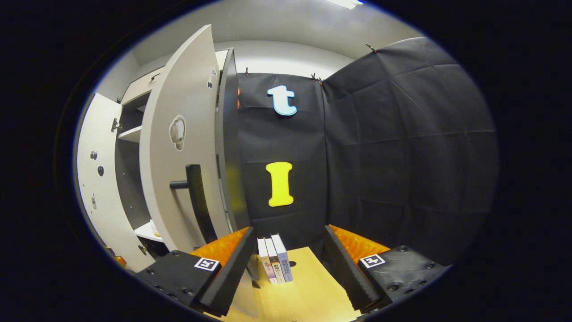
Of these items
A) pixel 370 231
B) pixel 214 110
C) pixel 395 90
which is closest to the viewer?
pixel 214 110

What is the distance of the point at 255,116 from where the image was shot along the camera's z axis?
784mm

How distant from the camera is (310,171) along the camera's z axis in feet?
3.02

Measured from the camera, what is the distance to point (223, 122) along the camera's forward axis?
32.6cm

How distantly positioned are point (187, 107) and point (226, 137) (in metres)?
0.21

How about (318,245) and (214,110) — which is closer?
(214,110)

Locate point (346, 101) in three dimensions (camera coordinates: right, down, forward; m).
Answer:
(0.399, -0.480, 0.810)

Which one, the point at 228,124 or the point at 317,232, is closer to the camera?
the point at 228,124

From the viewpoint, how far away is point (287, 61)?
0.93 meters

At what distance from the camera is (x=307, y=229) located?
89.7cm

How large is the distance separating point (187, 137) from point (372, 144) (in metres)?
0.79

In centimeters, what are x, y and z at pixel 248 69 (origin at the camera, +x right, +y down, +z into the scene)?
(-27.7, -78.3, 79.8)

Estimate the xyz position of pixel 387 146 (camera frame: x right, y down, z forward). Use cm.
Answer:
(50.5, -9.9, 57.7)

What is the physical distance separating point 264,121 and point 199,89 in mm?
630

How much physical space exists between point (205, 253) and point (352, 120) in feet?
3.06

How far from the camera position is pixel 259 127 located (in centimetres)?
79.2

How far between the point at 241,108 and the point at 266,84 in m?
0.28

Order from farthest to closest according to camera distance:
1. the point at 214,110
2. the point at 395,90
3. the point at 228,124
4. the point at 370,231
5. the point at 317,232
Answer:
the point at 317,232 > the point at 370,231 > the point at 395,90 > the point at 228,124 > the point at 214,110

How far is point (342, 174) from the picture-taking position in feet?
2.88

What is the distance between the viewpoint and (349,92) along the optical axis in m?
0.76

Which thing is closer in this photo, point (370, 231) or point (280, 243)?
point (280, 243)

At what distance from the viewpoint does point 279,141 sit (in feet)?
2.75

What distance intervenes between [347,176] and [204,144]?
822 mm
